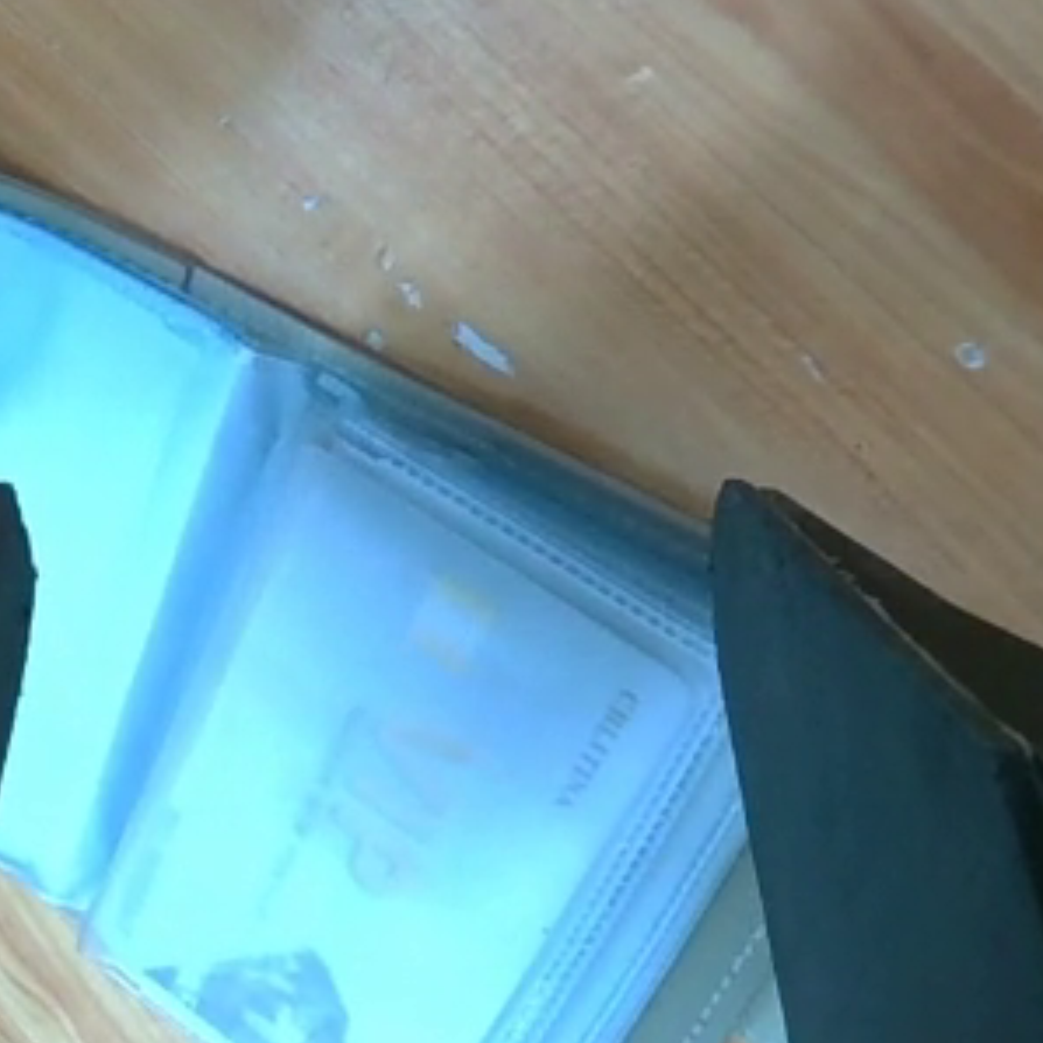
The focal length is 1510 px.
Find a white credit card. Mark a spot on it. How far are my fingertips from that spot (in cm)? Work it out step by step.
Where the fingertips would meet: pixel (305, 524), depth ≈ 14.9 cm
White credit card: pixel (428, 736), depth ≈ 18.2 cm
Forward = object depth - fingertip depth = 18.2 - 14.9 = 3.3 cm
Right of the fingertips ≈ 1.4 cm
Down from the fingertips ≈ 3.0 cm
Total distance = sqrt(forward^2 + right^2 + down^2) = sqrt(3.3^2 + 1.4^2 + 3.0^2) = 4.7 cm
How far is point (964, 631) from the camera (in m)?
0.102
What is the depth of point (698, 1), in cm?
15.9
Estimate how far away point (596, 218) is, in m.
0.170
